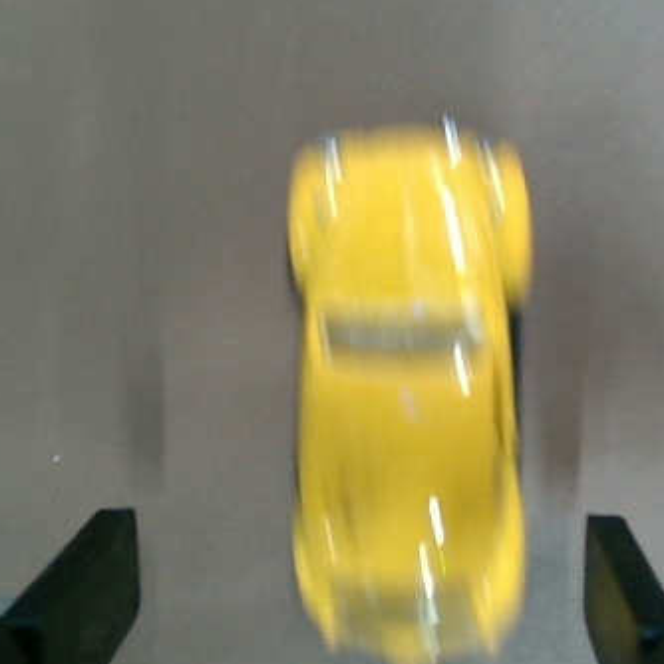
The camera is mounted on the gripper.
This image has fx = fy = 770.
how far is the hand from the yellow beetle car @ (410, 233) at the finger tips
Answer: The distance separating the yellow beetle car @ (410, 233) from the fingertips is 0.069 m.
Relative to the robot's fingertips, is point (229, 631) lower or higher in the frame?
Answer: In the frame, point (229, 631) appears lower than the robot's fingertips.
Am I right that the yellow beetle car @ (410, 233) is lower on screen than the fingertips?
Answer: No.
